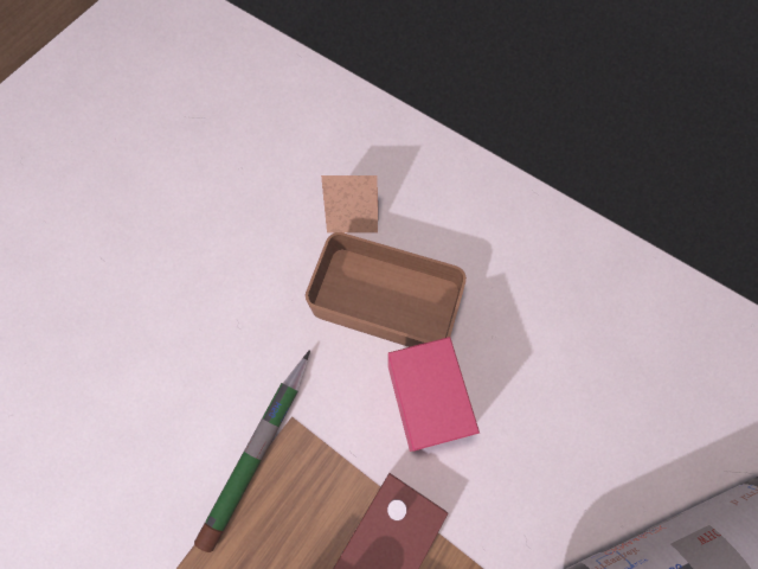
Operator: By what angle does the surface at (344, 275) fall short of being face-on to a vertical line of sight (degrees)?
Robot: 0°
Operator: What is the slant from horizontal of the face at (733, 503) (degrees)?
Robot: 72°
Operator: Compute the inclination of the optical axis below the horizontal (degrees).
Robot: 71°
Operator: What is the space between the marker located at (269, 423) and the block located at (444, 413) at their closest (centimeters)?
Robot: 5.7 cm
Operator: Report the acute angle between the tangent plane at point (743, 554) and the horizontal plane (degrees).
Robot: 28°
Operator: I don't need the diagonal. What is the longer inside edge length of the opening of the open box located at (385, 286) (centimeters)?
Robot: 10.1 cm
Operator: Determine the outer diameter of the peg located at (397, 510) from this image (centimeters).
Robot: 1.1 cm
